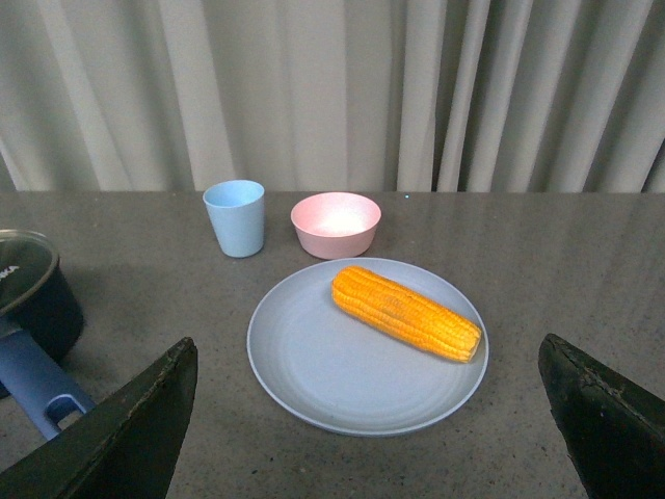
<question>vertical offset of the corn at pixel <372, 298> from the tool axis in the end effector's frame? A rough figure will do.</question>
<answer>0.17 m down</answer>
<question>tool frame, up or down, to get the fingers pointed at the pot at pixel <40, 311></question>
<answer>down</answer>
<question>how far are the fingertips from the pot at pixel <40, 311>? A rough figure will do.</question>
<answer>0.39 m</answer>
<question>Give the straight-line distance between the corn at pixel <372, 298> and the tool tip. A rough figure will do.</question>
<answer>0.31 m</answer>
